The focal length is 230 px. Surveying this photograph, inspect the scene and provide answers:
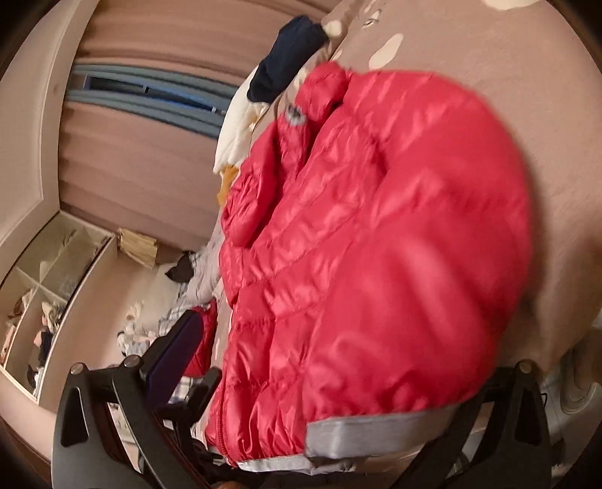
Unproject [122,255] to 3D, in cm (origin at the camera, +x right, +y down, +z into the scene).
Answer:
(-162.0, 9.2, 163.9)

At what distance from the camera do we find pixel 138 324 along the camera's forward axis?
1.231 m

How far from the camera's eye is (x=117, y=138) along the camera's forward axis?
1.135 metres

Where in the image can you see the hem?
(376, 425)

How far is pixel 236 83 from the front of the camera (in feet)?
3.536

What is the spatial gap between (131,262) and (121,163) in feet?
2.890

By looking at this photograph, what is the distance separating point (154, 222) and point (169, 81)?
3.594ft

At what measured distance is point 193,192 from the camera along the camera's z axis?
151.2 centimetres

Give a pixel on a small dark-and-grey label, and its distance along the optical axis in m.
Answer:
(295, 115), 0.248 m

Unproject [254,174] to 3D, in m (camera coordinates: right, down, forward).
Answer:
(-0.059, -0.091, 0.282)

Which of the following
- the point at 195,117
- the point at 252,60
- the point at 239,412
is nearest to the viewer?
the point at 239,412

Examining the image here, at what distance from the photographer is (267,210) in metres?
0.281

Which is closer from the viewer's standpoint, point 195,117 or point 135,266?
point 195,117

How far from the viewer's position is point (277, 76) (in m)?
0.532

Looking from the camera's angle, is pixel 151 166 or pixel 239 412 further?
pixel 151 166

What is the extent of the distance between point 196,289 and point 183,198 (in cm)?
79.0

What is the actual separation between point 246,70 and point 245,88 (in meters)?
0.561

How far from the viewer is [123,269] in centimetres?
156.7

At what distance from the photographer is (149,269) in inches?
67.66
